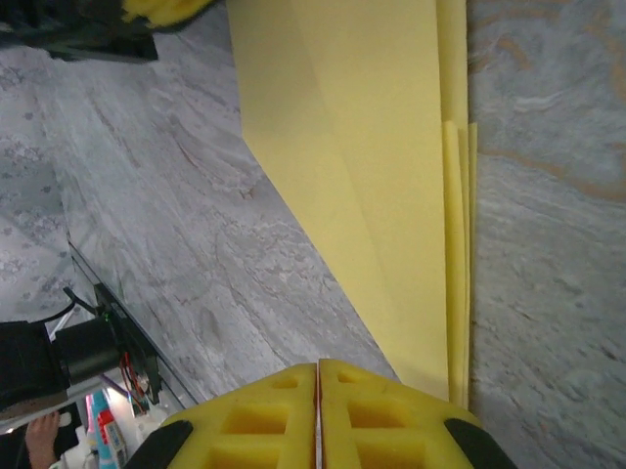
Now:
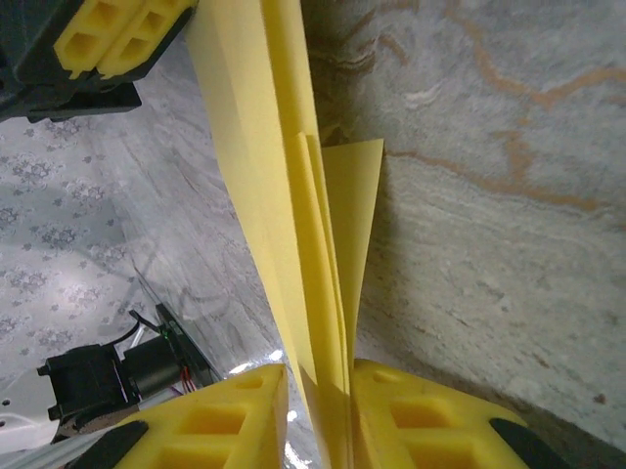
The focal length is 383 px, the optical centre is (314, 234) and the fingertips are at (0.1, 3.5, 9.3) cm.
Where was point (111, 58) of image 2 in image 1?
[166, 6]
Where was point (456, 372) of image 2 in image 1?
[504, 363]
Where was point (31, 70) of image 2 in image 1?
[97, 4]
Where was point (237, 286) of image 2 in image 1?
[227, 270]
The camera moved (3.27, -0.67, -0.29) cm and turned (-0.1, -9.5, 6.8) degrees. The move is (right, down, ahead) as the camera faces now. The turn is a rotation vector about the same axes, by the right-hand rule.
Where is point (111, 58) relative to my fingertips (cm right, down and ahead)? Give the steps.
Same point in image 1: (166, 6)
Lens distortion: small
Corrected for the turn = (166, 6) rotated by (0.1, 9.5, -6.8) degrees = (211, 32)
Disparity in x = 211 - 111 = 100 px
Pixels from centre = 211 - 314 = -103 px
Depth = (focal length * move right - pixels from centre * move ahead) / disparity = (383 * 3.27 - (-103) * (-0.29)) / 100 = (1252.41 - 29.87) / 100 = 1222.54 / 100 = 12.2 cm
Right of the camera = (x - centre x) * depth / focal length = (111 - 314) * 12.2 / 383 = -6.5 cm
Down from the camera = (y - centre y) * depth / focal length = (58 - 234) * 12.2 / 383 = -5.6 cm
From the fingertips = (right, down, depth) - fingertips = (-6.5, -5.6, 12.2) - (0.1, 3.5, 9.3) = (-6.6, -9.1, 2.9) cm
Would closing now pinch that exact spot? no
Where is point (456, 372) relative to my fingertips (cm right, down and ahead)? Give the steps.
Same point in image 1: (504, 363)
Lens distortion: small
Corrected for the turn = (504, 363) rotated by (0.1, 9.5, -6.8) degrees = (607, 346)
Disparity in x = 607 - 456 = 151 px
Pixels from centre = 607 - 314 = 293 px
Depth = (focal length * move right - pixels from centre * move ahead) / disparity = (383 * 3.27 - 293 * (-0.29)) / 151 = (1252.41 - (-84.97)) / 151 = 1337.38 / 151 = 8.9 cm
Right of the camera = (x - centre x) * depth / focal length = (456 - 314) * 8.9 / 383 = 3.3 cm
Down from the camera = (y - centre y) * depth / focal length = (372 - 234) * 8.9 / 383 = 3.2 cm
From the fingertips = (right, down, depth) - fingertips = (3.3, 3.2, 8.9) - (0.1, 3.5, 9.3) = (3.2, -0.3, -0.4) cm
Would closing now pinch that exact spot? maybe
